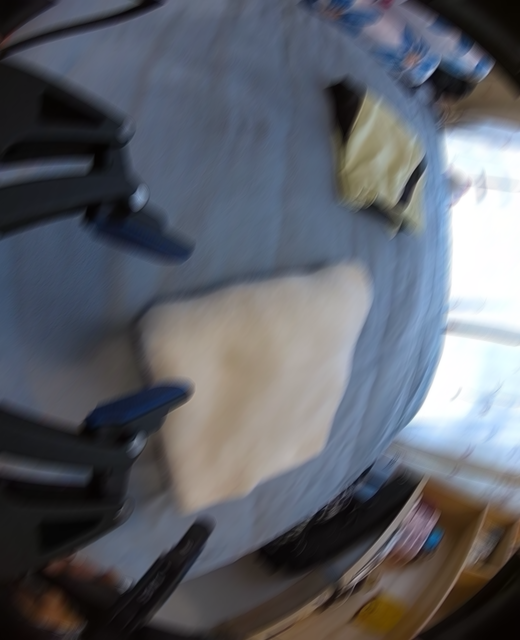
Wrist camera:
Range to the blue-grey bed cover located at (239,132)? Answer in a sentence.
It's roughly 22.1 centimetres from the lens.

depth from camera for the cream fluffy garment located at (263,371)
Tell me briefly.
22.2 centimetres from the camera.

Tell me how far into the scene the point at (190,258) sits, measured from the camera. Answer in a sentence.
The camera is 22.6 centimetres from the point at (190,258).

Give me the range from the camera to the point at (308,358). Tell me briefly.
25.5 centimetres or so.

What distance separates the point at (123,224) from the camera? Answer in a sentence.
It's roughly 6.9 centimetres from the lens.

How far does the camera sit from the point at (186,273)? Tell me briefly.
Roughly 22.7 centimetres.

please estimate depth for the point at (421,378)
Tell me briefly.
Somewhere near 79.1 centimetres.

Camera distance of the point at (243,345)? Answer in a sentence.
I'd say 20.4 centimetres.

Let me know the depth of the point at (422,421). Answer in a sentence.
Its depth is about 98.9 centimetres.

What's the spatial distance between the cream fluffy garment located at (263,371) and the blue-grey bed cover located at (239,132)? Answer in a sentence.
I'd say 26.1 centimetres.

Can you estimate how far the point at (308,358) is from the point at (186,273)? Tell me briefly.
Best guess: 15.2 centimetres.

